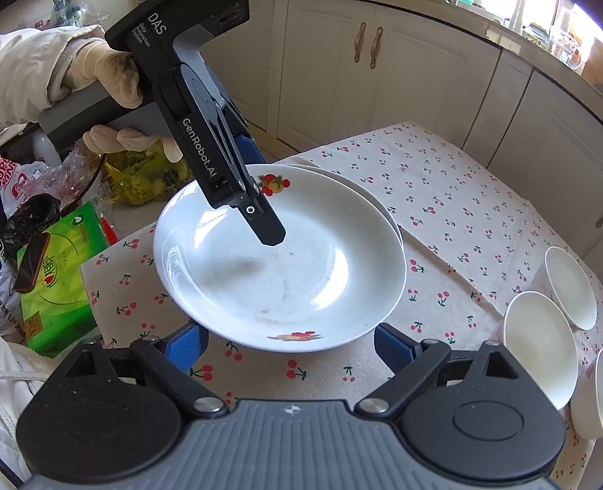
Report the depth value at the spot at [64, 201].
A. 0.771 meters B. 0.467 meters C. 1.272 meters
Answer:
A
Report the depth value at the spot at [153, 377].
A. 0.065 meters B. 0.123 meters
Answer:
A
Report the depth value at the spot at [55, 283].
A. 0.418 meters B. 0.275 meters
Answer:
A
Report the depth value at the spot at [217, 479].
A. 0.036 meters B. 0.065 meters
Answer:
A
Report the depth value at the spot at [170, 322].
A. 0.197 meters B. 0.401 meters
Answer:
A
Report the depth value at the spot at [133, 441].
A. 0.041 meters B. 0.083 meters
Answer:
A
